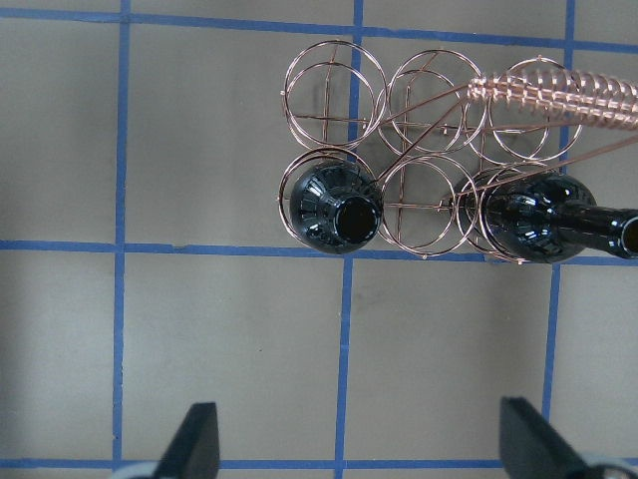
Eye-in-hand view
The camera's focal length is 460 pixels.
Which gripper-frame move puts the fingers right at the wine bottle at (x=317, y=215)? (Unit: inches) Number only. Count right and down and forward as positive. (-0.6, -2.4, +6.5)
